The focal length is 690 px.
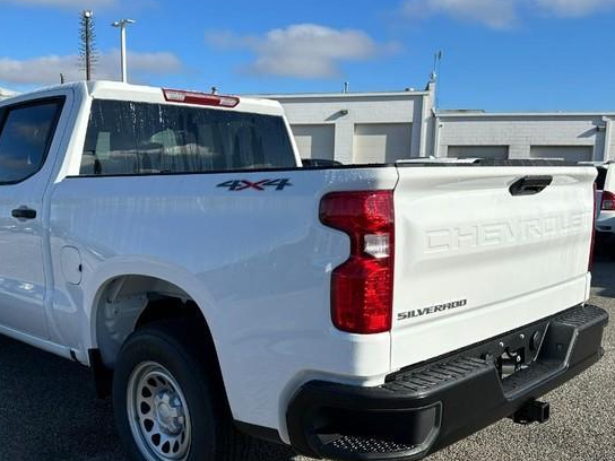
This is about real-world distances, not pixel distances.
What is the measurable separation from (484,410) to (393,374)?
475 millimetres

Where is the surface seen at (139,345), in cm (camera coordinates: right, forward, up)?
(-78, 312, -53)

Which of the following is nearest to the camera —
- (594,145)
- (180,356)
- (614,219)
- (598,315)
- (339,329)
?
(339,329)

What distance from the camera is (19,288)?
406cm

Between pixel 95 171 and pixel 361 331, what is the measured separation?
2.22 meters

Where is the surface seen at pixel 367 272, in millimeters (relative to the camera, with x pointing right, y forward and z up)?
(208, 2397, -148)

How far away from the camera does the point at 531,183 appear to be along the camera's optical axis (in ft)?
10.3

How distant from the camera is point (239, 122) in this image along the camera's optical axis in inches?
191

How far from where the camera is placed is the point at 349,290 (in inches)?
94.2

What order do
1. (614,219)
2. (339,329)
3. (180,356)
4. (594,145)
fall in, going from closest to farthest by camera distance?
(339,329) → (180,356) → (614,219) → (594,145)

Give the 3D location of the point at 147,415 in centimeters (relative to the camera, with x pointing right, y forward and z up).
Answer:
(-80, 334, -92)

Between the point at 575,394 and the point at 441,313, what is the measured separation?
2713mm

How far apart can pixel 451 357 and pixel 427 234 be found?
0.56 m

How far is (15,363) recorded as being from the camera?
5.39 meters

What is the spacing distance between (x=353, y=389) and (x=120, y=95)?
8.38 feet

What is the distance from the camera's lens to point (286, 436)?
2.60m

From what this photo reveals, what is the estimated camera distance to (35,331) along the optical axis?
405 cm

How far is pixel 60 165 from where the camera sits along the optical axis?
3828mm

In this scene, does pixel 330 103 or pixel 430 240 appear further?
pixel 330 103

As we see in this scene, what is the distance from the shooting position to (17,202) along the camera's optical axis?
3996mm

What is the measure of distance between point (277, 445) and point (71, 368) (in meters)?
2.22

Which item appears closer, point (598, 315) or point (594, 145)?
point (598, 315)

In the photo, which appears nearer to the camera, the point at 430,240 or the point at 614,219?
the point at 430,240
